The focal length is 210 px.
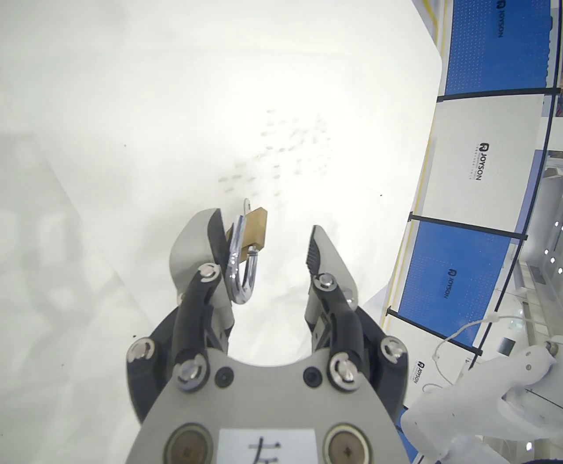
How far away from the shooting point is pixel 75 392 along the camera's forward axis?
13.5 centimetres

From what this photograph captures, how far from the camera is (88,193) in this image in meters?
0.115

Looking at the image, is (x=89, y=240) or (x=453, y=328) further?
(x=453, y=328)

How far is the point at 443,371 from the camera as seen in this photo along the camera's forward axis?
2.820m

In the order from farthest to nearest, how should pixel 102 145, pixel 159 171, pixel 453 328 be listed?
pixel 453 328 → pixel 159 171 → pixel 102 145

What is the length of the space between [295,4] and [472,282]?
11.275ft

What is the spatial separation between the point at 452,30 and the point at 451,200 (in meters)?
1.982

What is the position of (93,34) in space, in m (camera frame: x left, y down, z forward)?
(0.093, -0.103, 0.096)

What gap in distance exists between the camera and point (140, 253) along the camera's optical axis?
0.142m

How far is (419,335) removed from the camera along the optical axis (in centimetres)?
297.8

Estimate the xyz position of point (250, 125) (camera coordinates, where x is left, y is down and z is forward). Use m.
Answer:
(0.019, -0.088, 0.172)

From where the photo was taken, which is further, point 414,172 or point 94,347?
point 414,172

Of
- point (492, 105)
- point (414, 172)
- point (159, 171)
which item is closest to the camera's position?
point (159, 171)

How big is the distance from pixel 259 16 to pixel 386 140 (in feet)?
0.921

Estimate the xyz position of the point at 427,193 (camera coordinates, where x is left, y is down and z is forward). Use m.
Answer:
(-2.003, -0.511, 2.672)

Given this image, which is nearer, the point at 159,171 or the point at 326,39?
the point at 159,171

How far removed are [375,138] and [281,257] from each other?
0.788ft

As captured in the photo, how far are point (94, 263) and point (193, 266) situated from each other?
0.082 metres

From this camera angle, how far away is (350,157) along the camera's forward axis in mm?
286

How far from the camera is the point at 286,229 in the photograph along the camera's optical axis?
0.778 ft

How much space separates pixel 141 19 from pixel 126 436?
315mm

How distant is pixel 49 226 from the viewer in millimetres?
106

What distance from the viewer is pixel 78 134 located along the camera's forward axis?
4.12 inches
